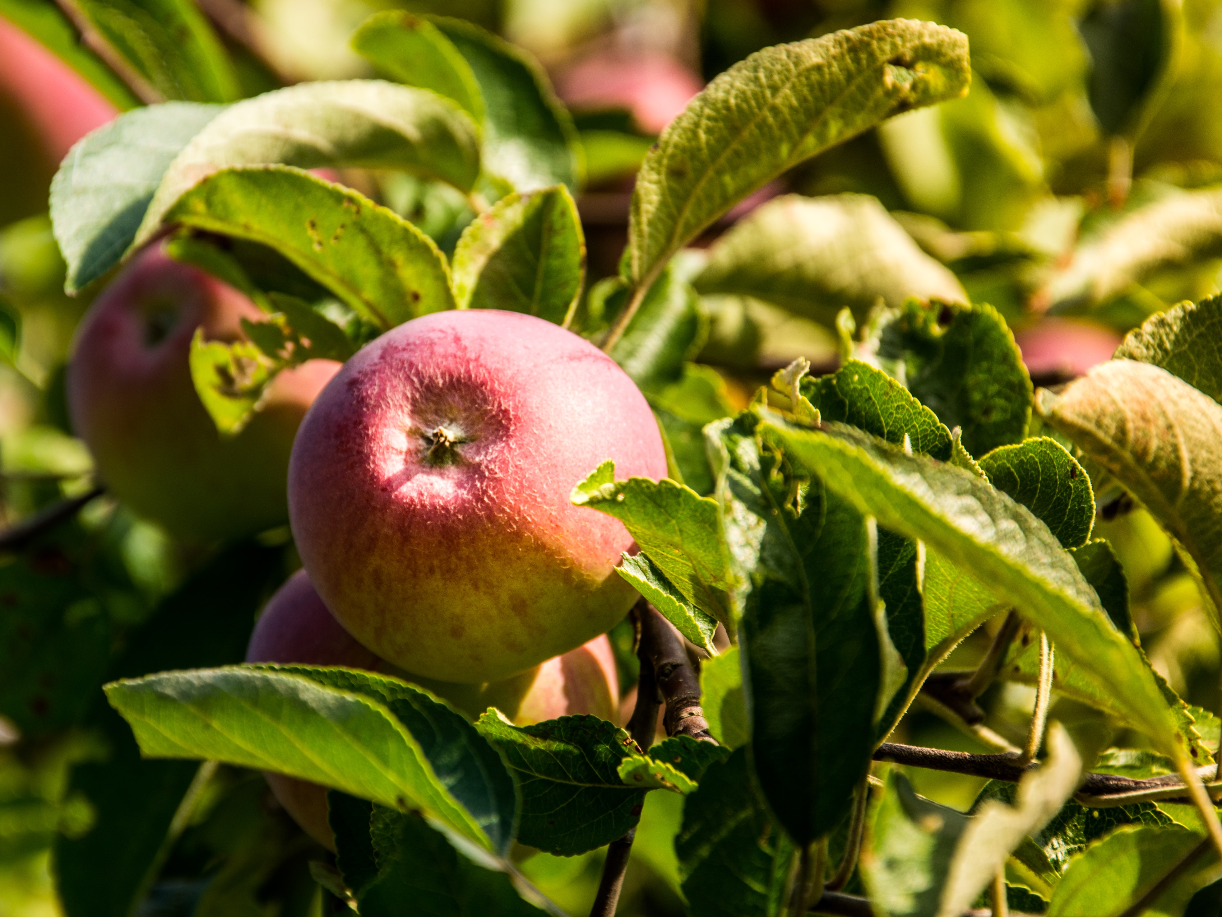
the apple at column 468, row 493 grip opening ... 7cm.
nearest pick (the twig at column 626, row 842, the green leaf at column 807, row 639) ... The green leaf.
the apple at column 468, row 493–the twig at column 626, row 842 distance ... 7cm.
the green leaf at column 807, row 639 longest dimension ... 7cm.
